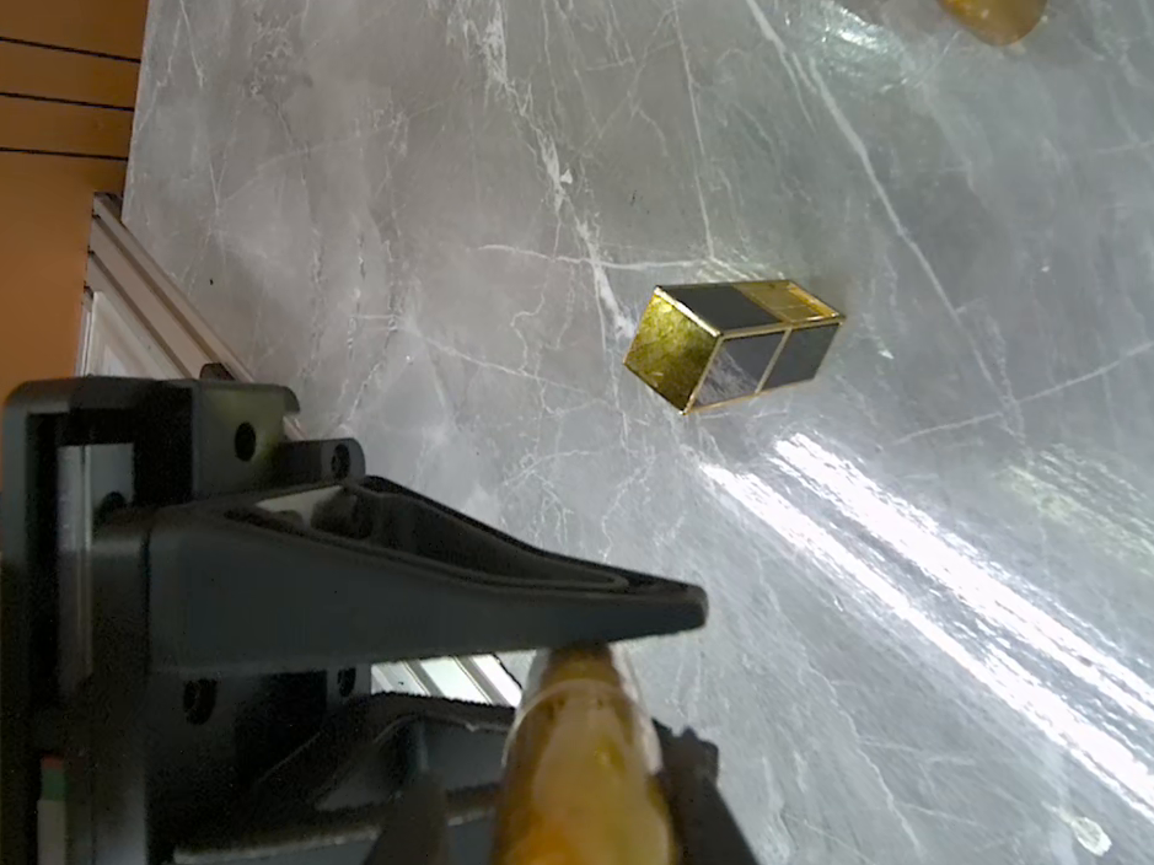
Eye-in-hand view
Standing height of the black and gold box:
3.0 inches.
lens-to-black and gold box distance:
8.0 inches.
